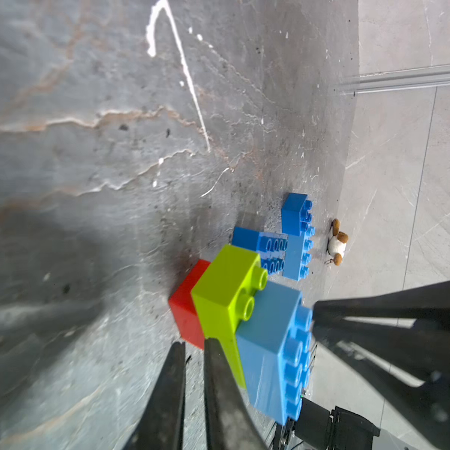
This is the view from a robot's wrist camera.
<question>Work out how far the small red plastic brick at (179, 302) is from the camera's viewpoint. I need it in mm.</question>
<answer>127 mm</answer>
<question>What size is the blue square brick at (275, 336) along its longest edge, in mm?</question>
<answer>69 mm</answer>
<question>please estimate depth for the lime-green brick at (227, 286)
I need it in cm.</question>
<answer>10.8 cm</answer>
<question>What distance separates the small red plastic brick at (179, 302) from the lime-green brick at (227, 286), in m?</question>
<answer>0.031 m</answer>
